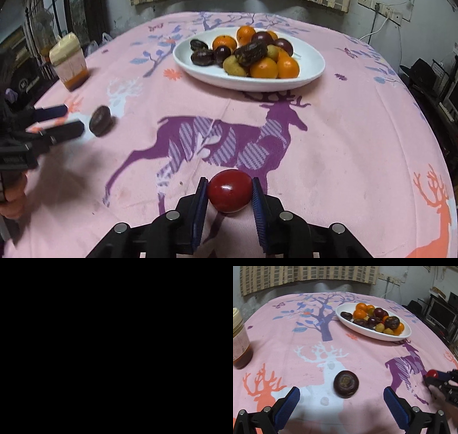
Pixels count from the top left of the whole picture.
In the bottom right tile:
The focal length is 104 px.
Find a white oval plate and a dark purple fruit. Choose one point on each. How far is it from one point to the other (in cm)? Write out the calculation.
White oval plate: at (376, 334), depth ≈ 21.8 cm
Dark purple fruit: at (346, 386), depth ≈ 13.8 cm
Gap across the image ≈ 11.7 cm
Depth gap = 21.8 - 13.8 = 8.0 cm
Total distance = sqrt(gap across the image^2 + depth gap^2) = sqrt(11.7^2 + 8.0^2) = 14.2 cm
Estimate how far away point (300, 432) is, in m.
0.101
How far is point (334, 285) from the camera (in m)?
0.857
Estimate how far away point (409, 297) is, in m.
1.007
